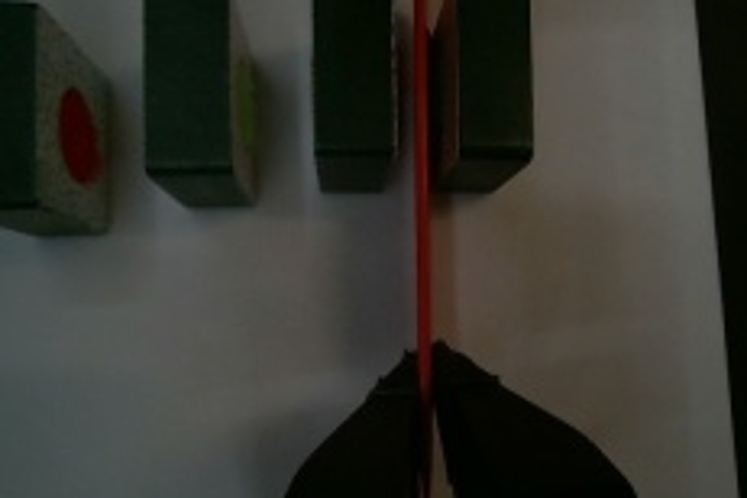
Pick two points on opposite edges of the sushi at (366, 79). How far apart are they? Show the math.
Physical size ~ 1.8 cm
Opposite edges: (315, 79), (396, 79)
Size in the image = 396 - 315 = 81 px
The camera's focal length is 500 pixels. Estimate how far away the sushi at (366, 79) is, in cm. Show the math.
Distance = focal length * physical size / size in the image = 500 * 1.8 / 81 = 11.1 cm
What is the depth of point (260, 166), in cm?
15.0
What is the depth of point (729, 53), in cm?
16.3
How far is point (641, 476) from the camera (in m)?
0.154
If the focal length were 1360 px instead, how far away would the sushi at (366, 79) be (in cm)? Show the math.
Distance = focal length * physical size / size in the image = 1360 * 1.8 / 81 = 30.2 cm
